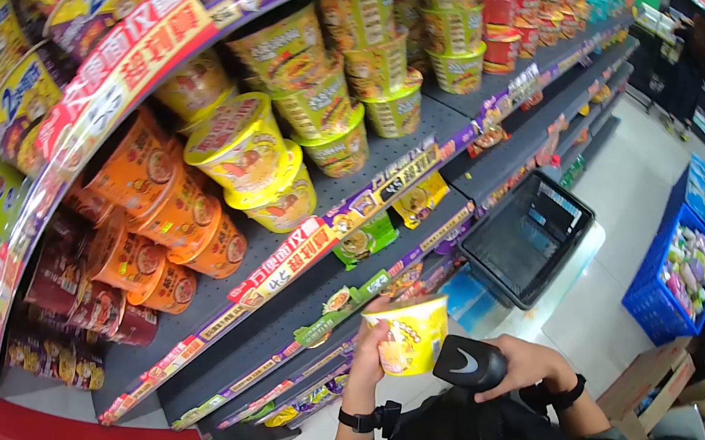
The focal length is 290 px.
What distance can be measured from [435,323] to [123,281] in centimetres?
51.4

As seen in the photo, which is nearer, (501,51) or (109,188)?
(109,188)

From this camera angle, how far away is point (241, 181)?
1.291ft

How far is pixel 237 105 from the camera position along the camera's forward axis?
15.84 inches

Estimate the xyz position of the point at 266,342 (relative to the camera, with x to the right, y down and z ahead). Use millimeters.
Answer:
(-230, 323, 708)

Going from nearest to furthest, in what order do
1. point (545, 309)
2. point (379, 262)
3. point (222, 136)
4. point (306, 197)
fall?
point (222, 136) → point (306, 197) → point (379, 262) → point (545, 309)

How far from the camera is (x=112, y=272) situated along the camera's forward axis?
34.2 centimetres

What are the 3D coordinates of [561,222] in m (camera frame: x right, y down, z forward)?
(0.820, -0.001, 0.945)

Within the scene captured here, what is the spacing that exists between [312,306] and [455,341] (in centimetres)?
43.2

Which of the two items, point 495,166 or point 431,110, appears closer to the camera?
point 431,110

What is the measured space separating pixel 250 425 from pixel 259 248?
1.022m

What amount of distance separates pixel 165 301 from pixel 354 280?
465mm

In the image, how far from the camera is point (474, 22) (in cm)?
42.9

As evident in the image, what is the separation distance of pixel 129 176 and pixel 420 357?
0.475 m

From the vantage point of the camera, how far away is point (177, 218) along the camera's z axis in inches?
14.57

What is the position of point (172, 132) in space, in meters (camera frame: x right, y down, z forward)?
(-0.335, -0.167, 0.457)

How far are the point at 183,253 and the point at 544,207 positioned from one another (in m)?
1.196

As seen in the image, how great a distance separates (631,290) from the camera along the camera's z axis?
105.9 centimetres

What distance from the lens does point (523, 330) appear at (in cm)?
88.0

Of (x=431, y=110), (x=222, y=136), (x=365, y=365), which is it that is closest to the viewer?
(x=222, y=136)

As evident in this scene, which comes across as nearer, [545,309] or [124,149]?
[124,149]

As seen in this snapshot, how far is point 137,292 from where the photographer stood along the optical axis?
16.14 inches

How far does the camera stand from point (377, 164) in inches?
21.16
